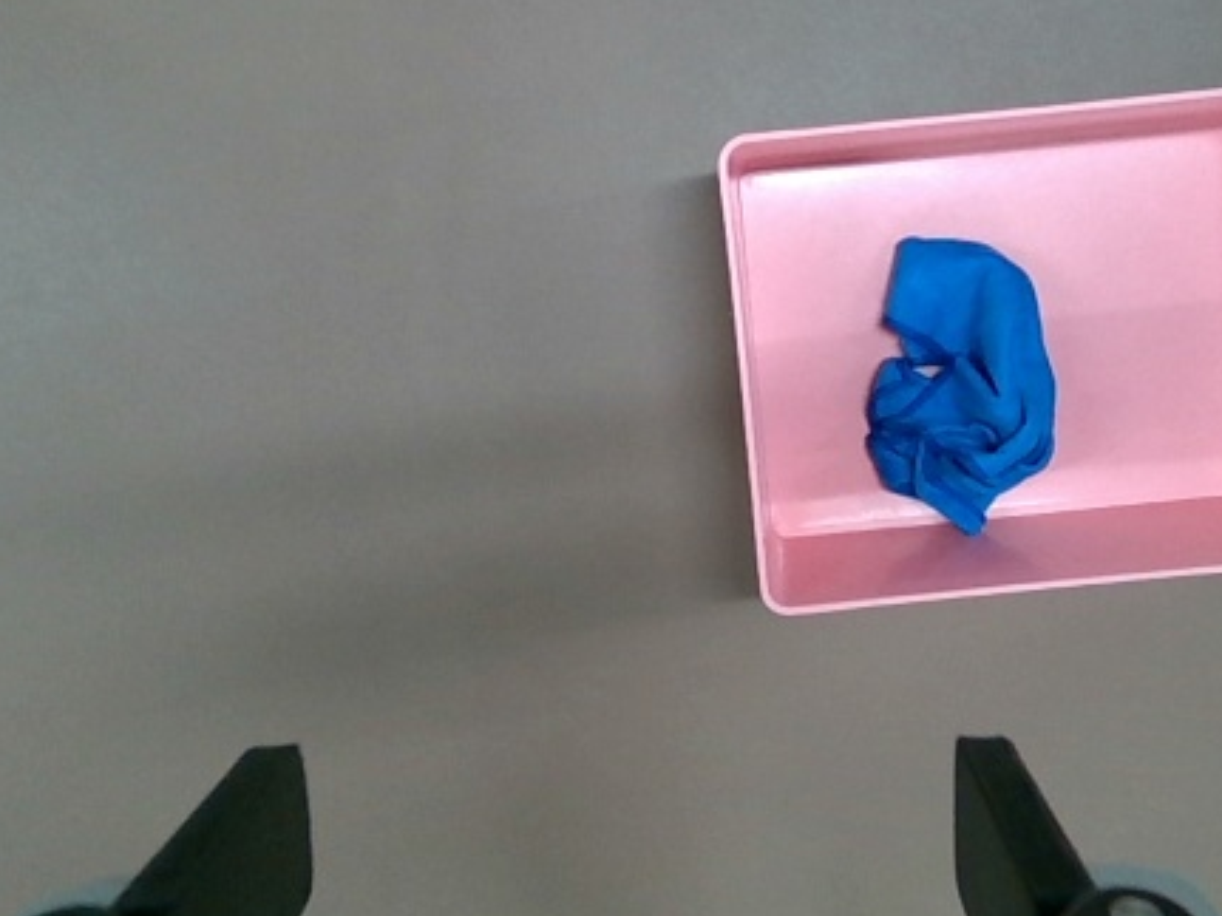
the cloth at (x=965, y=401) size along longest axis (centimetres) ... 16.3
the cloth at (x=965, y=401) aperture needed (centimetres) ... 9.9
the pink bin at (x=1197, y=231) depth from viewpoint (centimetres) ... 62.6
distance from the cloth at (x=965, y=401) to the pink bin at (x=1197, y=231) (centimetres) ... 16.6
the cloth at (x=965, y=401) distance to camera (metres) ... 0.622
